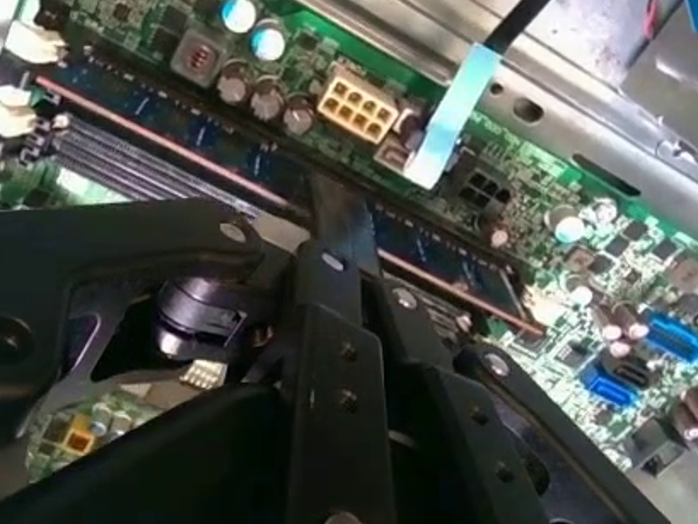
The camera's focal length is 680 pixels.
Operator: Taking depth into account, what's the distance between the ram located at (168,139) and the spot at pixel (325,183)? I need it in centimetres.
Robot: That's roughly 3.8 cm.
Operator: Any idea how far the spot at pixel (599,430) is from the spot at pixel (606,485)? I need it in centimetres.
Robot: It's about 15.5 cm.
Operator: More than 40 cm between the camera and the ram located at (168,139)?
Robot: nope
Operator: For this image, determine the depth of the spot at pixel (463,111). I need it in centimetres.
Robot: Maybe 16.2 cm.
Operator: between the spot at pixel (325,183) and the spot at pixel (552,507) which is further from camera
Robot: That would be the spot at pixel (325,183).
